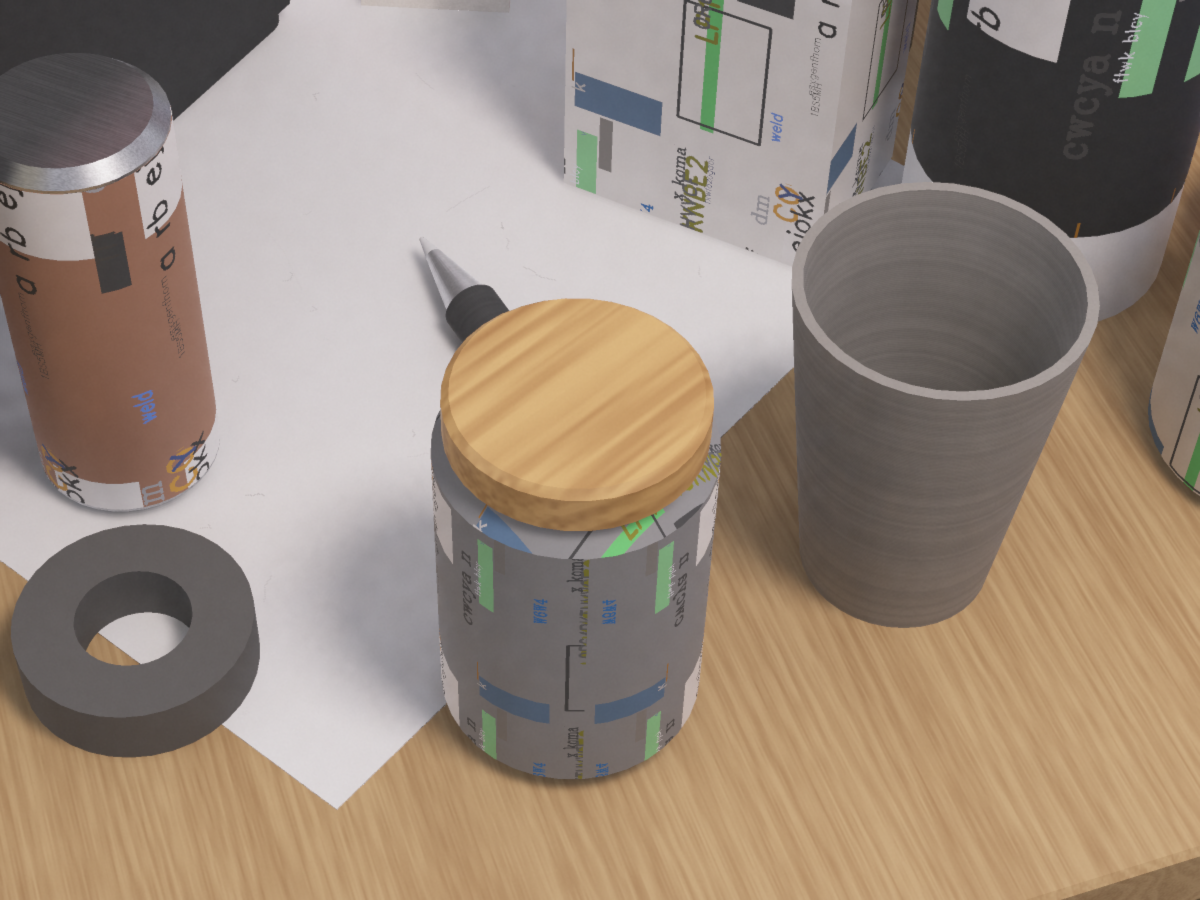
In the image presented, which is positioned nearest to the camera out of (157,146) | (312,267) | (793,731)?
(157,146)

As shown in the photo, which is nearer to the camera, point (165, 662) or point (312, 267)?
point (165, 662)

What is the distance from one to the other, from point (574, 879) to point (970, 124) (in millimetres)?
256

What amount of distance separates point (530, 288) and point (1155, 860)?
268 mm

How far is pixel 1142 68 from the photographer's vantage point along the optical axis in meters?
0.657

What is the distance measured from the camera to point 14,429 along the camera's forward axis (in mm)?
698

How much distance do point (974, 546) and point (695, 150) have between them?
176 mm

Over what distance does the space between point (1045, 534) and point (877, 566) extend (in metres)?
0.073

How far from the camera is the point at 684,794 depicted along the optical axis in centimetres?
61.9

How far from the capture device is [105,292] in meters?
0.606

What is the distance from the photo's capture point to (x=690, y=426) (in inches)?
21.41

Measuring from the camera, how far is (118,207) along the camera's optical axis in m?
0.588

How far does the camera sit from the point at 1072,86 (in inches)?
26.05

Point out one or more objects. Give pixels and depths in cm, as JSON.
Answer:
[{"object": "can", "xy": [103, 282], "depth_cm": 60.3}, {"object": "cup", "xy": [911, 452], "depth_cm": 58.7}]

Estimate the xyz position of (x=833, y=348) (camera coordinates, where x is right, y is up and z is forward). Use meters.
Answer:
(0.058, 0.025, 0.577)

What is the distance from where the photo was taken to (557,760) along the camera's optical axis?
0.607 metres

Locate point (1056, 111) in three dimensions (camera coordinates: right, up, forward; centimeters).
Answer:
(13.2, 9.8, 66.9)

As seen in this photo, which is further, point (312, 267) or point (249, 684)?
point (312, 267)
